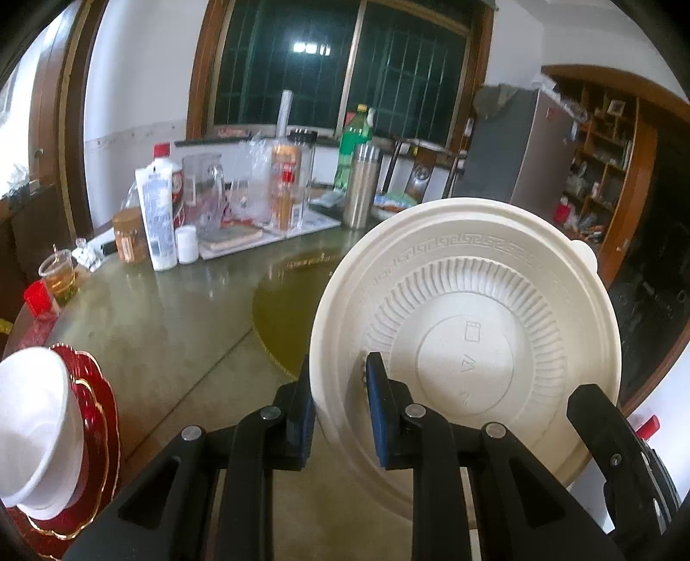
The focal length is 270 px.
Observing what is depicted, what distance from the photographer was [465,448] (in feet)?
0.202

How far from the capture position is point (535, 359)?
0.113m

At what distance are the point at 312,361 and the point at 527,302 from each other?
0.386ft

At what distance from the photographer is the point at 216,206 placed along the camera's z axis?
42.9cm

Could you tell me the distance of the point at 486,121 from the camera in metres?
1.292

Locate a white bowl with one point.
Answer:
[35, 423]

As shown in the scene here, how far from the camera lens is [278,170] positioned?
1.501 ft

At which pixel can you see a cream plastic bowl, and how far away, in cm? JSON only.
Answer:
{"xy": [470, 337], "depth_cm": 13.2}

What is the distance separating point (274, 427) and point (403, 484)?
52 mm

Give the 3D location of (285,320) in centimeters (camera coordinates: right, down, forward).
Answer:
(-6.8, 3.4, 31.1)

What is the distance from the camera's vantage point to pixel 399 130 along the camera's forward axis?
165.4 centimetres

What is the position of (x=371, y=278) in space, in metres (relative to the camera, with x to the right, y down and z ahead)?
(0.013, -0.006, 0.120)

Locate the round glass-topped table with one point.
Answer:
(173, 328)

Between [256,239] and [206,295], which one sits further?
[256,239]

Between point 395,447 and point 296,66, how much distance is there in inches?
74.76

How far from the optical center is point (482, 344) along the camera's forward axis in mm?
130

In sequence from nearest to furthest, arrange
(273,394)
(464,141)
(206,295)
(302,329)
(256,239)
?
1. (273,394)
2. (302,329)
3. (206,295)
4. (256,239)
5. (464,141)

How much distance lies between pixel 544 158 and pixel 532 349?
1670mm

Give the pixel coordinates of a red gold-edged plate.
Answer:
(97, 432)

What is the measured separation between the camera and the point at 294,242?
480 millimetres

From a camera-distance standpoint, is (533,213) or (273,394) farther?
(533,213)
